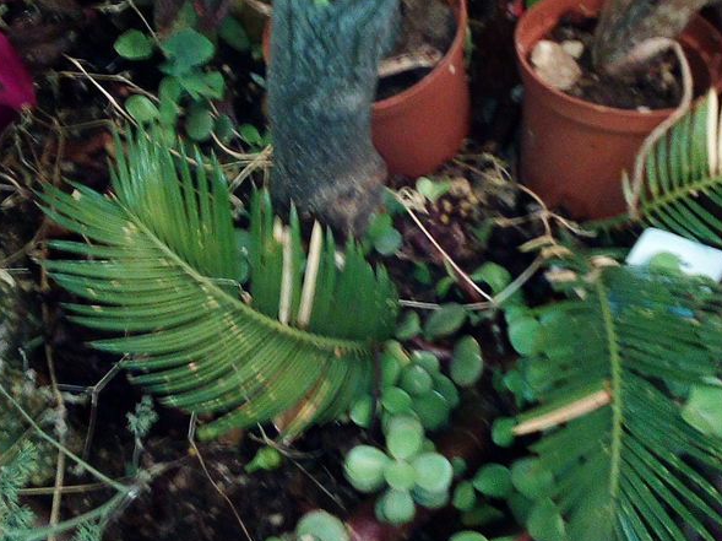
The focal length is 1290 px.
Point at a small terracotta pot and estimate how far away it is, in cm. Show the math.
Pixel: (595, 130)
Endpoints: (538, 195), (696, 16)
Size in the image = √((696 − 538)² + (195 − 16)²) = 239 px
Actual size ≈ 12.7 cm
Distance = focal length × actual size ÷ size in the image = 1290 × 12.7 ÷ 239 = 68.5 cm
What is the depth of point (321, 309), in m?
0.57
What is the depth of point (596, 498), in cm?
52.7
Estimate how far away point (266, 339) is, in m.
0.56
